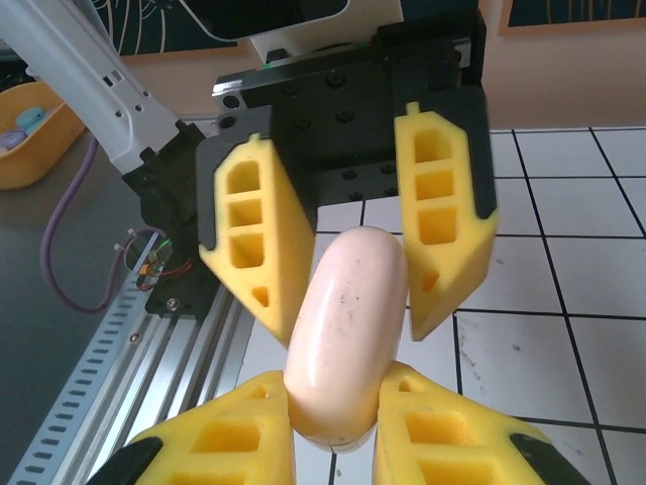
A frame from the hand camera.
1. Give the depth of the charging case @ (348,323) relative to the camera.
Measured from the camera, the charging case @ (348,323) is 8.1 cm away.
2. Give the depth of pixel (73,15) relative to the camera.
Measured from the camera, pixel (73,15) is 30.7 cm away.
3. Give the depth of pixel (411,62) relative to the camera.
Measured from the camera, pixel (411,62) is 12.4 cm away.
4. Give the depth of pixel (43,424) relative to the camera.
Measured from the camera, pixel (43,424) is 36.5 cm away.
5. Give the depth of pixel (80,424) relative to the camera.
Measured from the camera, pixel (80,424) is 36.0 cm away.
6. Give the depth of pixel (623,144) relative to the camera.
Measured from the camera, pixel (623,144) is 51.6 cm away.
